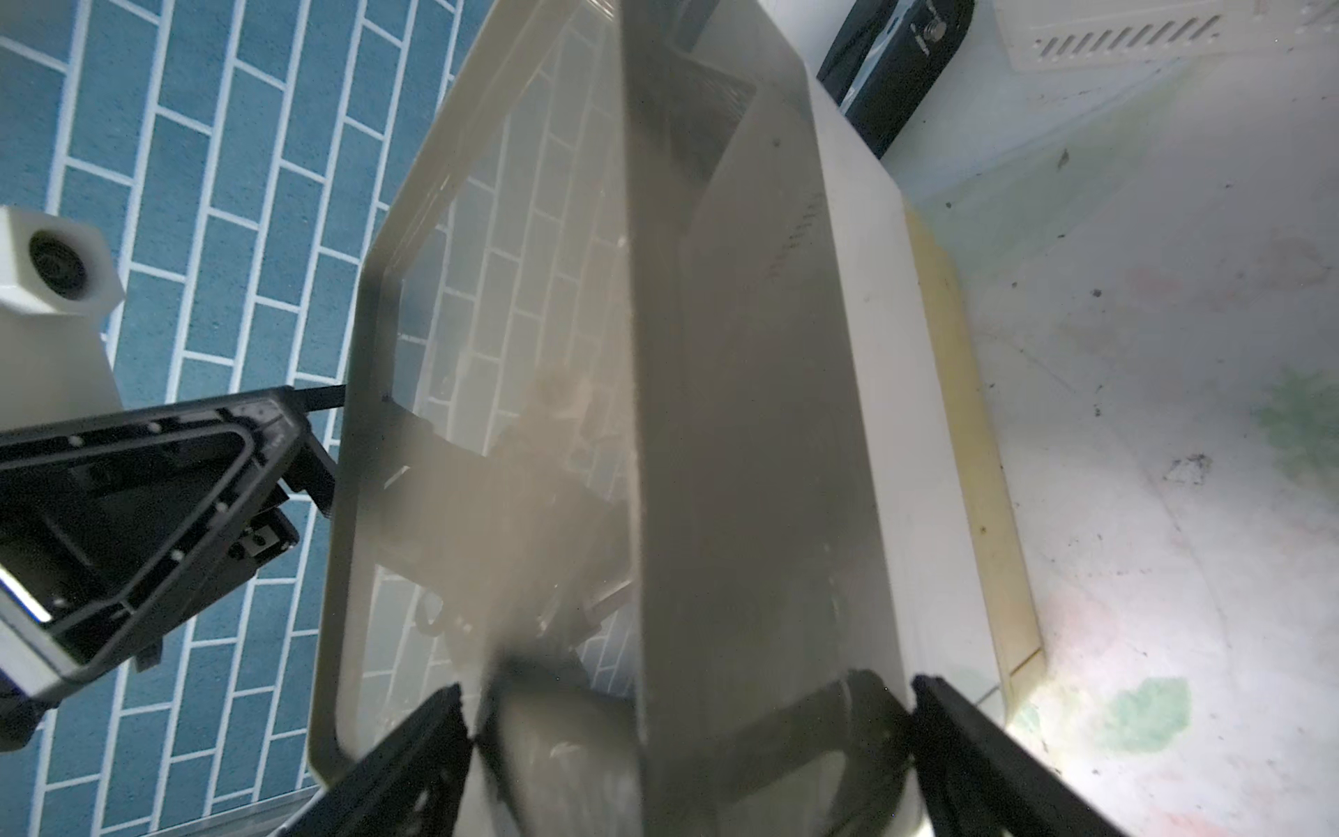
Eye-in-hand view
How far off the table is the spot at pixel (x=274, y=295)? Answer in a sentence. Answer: It's 22.7 centimeters up.
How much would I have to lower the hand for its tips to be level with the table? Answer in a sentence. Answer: The tips are 18.4 centimeters up.
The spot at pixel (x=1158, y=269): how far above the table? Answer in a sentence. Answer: Its height is 0.0 centimeters.
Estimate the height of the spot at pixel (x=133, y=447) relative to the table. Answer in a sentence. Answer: It's 27.0 centimeters up.
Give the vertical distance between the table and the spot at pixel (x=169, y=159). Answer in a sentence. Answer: It's 30.9 centimeters up.
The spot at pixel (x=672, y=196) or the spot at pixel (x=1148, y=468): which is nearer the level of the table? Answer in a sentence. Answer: It's the spot at pixel (x=1148, y=468).
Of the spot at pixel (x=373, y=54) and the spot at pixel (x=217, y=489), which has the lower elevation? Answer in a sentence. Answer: The spot at pixel (x=373, y=54) is lower.
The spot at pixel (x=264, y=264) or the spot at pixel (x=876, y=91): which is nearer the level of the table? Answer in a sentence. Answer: It's the spot at pixel (x=876, y=91).
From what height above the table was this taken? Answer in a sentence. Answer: It's 25.7 centimeters up.
